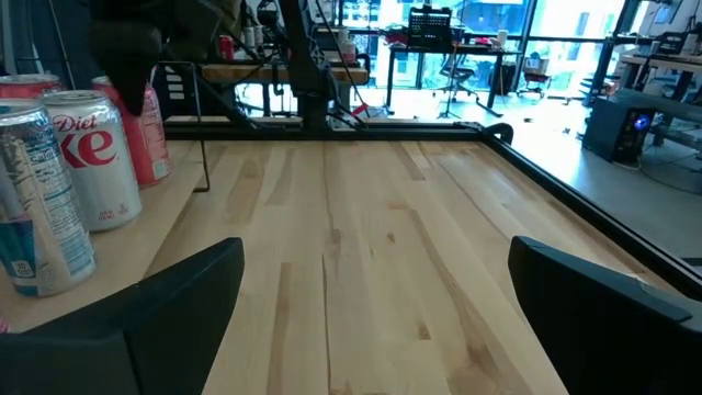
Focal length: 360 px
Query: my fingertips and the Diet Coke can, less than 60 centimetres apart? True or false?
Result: true
